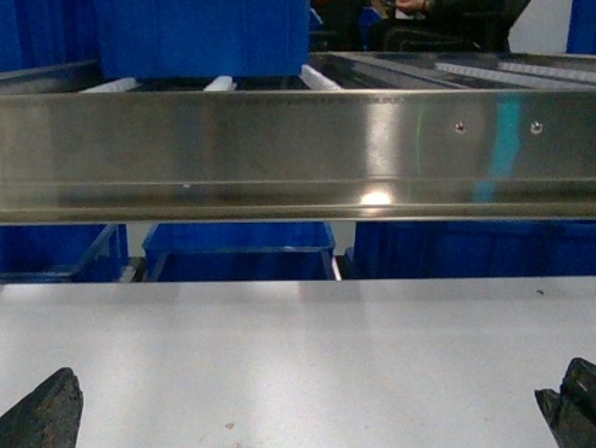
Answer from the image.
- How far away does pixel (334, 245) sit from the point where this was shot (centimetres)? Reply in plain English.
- Pixel (334, 245) appears at a camera distance of 122.2 centimetres.
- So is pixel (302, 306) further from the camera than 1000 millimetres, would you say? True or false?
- False.
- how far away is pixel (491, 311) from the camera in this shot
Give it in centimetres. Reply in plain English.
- Measured from the camera, pixel (491, 311) is 50.1 centimetres away.
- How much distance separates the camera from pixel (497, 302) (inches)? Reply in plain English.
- Along the camera's viewing axis, pixel (497, 302) is 20.2 inches out.
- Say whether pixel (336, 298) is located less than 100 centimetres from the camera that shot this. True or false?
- True.
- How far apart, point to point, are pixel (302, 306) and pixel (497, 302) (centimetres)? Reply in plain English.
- Taking depth into account, pixel (302, 306) and pixel (497, 302) are 17.3 centimetres apart.
